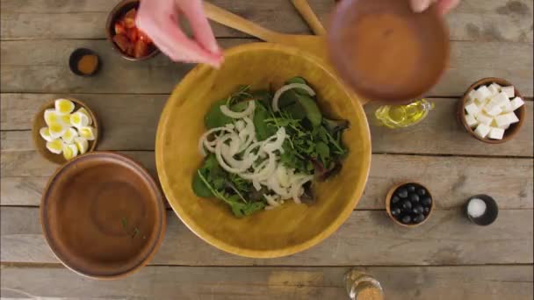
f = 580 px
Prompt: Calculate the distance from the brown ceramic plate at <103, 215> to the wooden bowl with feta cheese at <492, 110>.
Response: Estimated: 61.3 cm.

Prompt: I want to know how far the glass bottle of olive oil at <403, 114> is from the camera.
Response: Around 88.7 cm.

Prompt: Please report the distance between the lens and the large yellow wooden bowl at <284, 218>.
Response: The camera is 84.5 cm from the large yellow wooden bowl at <284, 218>.

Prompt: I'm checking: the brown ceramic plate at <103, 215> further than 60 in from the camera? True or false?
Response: false

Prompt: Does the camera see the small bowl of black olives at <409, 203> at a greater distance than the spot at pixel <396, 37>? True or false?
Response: true

